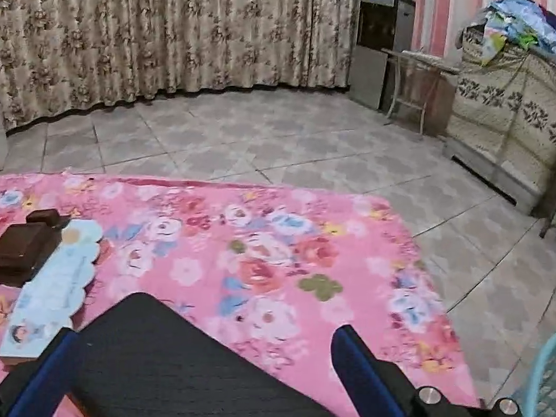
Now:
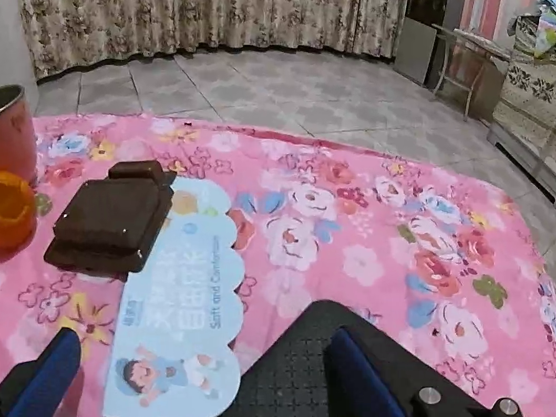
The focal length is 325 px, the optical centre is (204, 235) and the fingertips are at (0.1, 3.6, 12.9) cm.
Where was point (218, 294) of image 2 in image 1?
[73, 290]
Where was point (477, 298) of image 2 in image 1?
[299, 293]
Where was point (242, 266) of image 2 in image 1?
[93, 273]
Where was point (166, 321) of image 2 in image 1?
[40, 305]
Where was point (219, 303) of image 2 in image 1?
[72, 294]
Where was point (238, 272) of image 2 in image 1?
[89, 277]
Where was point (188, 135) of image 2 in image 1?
[88, 187]
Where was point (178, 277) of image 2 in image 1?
[54, 281]
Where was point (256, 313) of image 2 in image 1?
[99, 303]
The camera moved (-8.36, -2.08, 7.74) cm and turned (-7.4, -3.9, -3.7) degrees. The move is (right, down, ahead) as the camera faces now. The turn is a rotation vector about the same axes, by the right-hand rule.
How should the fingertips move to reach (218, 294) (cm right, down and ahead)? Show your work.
Same point in image 1: (73, 290)
Lens distortion: too large to triangulate
Estimated depth ≈ 14.0 cm
Right of the camera = (x - centre x) × depth / focal length = (218 - 204) × 14.0 / 325 = 0.6 cm
Down from the camera = (y - centre y) × depth / focal length = (294 - 235) × 14.0 / 325 = 2.5 cm
From the fingertips = (right, down, depth) - fingertips = (0.6, 2.5, 14.0) - (0.1, 3.6, 12.9) = (0.5, -1.1, 1.1) cm
Would the fingertips close on that exact spot? maybe
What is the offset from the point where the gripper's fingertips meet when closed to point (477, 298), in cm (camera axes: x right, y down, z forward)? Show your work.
Same point in image 1: (299, 293)
Lens distortion: too large to triangulate
Estimated depth ≈ 14.0 cm
Right of the camera ≈ 16.4 cm
Down from the camera ≈ 3.8 cm
From the fingertips = (right, down, depth) - fingertips = (16.4, 3.8, 14.0) - (0.1, 3.6, 12.9) = (16.3, 0.2, 1.1) cm
Would the fingertips close on that exact spot? no
